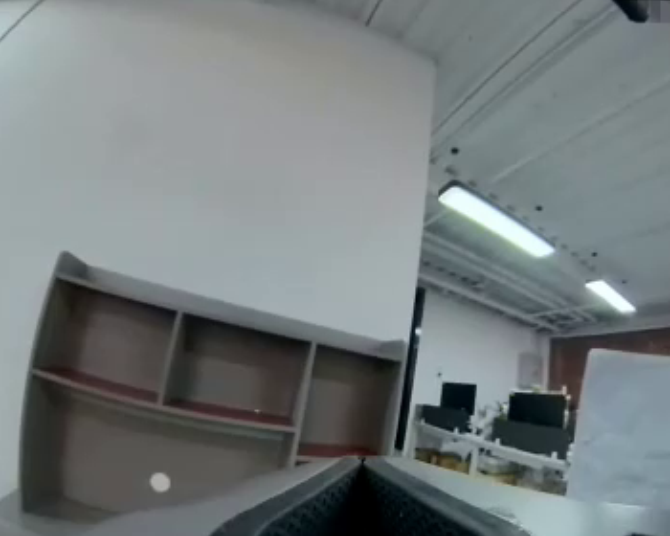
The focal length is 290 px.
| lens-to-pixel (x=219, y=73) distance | 0.95 m |
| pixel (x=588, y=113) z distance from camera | 1.37 m |
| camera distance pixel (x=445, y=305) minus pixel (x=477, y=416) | 1.62 m |
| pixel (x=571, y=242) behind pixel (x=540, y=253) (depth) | 0.41 m |
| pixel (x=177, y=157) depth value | 0.82 m |
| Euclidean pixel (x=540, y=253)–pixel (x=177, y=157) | 2.60 m |
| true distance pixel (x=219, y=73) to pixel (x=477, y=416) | 3.59 m |
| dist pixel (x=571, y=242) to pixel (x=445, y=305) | 2.16 m |
